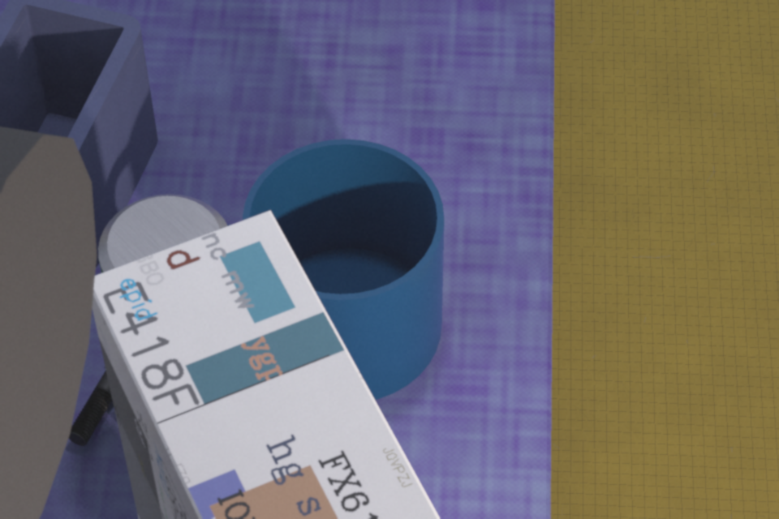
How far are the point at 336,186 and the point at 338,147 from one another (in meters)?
0.028

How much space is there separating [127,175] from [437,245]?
0.184 m

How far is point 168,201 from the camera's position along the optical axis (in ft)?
2.717

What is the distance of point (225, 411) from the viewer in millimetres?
588

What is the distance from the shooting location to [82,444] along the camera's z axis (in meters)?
0.912

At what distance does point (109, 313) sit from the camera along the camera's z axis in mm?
608

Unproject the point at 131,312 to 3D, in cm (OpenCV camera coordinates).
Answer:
(-7.6, 1.6, 60.9)

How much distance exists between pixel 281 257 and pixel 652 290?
1337 mm

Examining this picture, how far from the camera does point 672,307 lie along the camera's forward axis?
191.6cm

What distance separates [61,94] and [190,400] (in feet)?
1.477

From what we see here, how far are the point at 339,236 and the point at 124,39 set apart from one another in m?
0.135

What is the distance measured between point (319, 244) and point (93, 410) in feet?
0.440

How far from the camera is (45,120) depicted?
1024 millimetres

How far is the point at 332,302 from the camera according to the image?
0.865 meters

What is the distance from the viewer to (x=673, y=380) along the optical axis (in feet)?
6.132

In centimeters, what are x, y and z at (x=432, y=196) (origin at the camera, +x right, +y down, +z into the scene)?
(1.8, -2.7, 89.7)

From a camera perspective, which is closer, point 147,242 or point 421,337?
point 147,242

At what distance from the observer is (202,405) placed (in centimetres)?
59.0

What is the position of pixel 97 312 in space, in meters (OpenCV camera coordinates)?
(-0.087, 0.016, 0.619)
